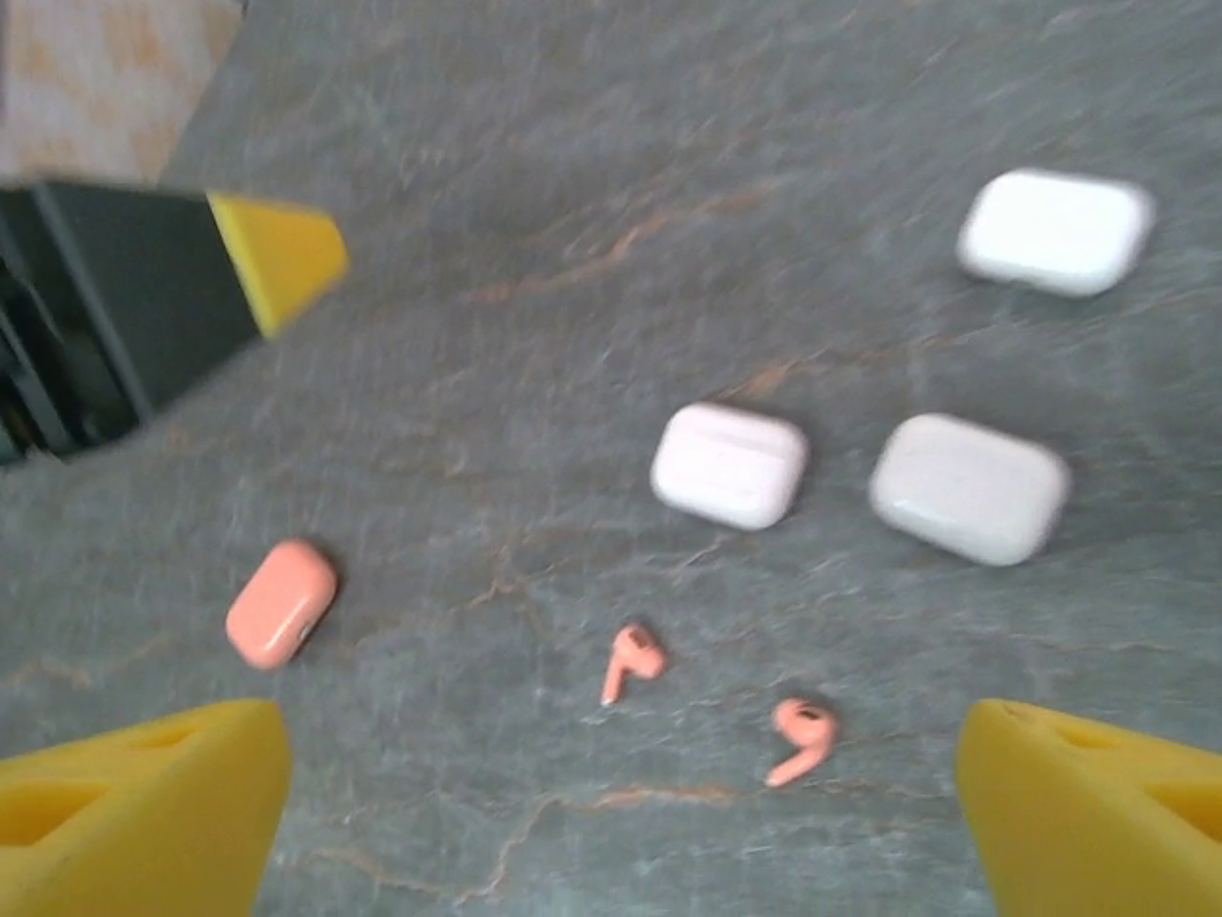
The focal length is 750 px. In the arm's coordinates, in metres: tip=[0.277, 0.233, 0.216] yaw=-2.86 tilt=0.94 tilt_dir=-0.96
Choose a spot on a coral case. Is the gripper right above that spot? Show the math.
Coral case: pixel (279, 602)
Spot straight below the gripper: (856, 763)
Offset right in the image: about -0.262 m
Offset up in the image: about 0.076 m
Image right, in the arm's axes = (cos(yaw), sin(yaw)) = (cos(-2.86), sin(-2.86)) = (-0.961, -0.278)
Image up, in the arm's axes = (-sin(yaw), cos(yaw)) = (0.278, -0.961)
Move = offset right * image right + offset up * image up = -0.262 * (-0.961, -0.278) + 0.076 * (0.278, -0.961) = (0.273, 0.000) m
Target = tip + move = (0.277, 0.233) + (0.273, 0.000) = (0.550, 0.233) m
Length of the move = sqrt(0.273^2 + 0.000^2) = 0.273 m
Lined up (within 0.02 m)? 0.273 >= 0.02, so no
